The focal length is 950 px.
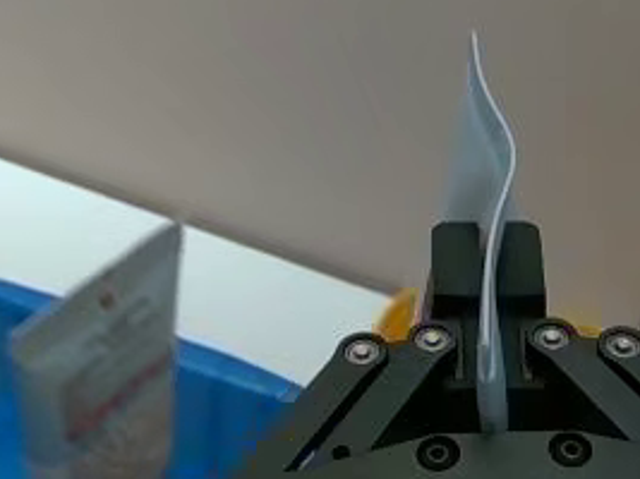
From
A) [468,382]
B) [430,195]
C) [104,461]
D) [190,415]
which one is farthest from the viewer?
[430,195]

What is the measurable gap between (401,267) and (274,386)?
18.4cm

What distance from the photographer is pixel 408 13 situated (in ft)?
1.57

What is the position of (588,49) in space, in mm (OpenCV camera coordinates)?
(133, -94, 450)

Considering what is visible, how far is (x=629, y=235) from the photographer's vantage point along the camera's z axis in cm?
50.4

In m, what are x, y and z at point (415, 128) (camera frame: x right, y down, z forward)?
(0.053, -0.062, 0.518)

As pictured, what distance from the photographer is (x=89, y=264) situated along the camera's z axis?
1.875 ft

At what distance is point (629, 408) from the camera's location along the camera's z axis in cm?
14.0

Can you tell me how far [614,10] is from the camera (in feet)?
1.42

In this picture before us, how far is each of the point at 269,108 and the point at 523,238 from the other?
1.290ft

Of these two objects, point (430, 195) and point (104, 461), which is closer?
point (104, 461)

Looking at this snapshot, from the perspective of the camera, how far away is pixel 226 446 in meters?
0.44

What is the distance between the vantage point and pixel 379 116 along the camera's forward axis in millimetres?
522

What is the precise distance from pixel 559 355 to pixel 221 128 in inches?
17.34

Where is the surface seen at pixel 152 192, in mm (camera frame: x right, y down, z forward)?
(-105, -31, 620)

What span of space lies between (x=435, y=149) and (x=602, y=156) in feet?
0.31

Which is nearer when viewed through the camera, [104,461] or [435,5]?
[104,461]

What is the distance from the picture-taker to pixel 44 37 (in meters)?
0.58

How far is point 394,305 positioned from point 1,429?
0.670ft

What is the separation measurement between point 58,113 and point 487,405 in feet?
1.69

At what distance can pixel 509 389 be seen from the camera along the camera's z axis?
150 millimetres

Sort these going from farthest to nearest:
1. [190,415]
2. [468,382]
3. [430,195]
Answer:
[430,195]
[190,415]
[468,382]
